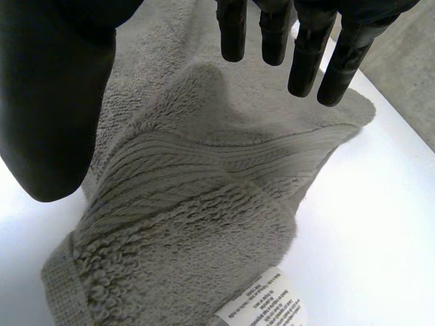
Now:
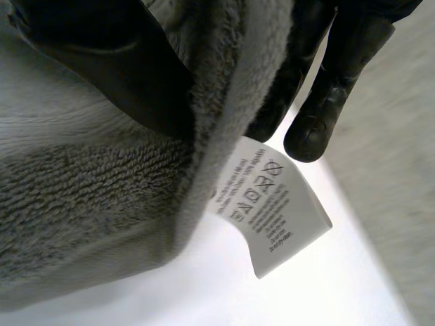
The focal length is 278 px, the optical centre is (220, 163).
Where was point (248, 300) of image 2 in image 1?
out of view
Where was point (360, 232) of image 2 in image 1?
out of view
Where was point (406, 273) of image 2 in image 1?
out of view
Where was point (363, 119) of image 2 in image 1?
out of view
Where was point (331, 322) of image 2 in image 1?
out of view
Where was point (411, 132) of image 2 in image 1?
out of view
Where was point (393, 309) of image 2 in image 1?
out of view
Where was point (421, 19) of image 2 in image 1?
out of view
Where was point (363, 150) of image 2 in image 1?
out of view
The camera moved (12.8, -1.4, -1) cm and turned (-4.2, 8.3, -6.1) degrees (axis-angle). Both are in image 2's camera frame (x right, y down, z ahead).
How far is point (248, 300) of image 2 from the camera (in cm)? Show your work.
Same point in image 1: out of view, so can't triangulate
Estimated depth ≈ 32.8 cm
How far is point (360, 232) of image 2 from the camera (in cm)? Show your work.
Same point in image 1: out of view, so can't triangulate
Estimated depth ≈ 57.7 cm
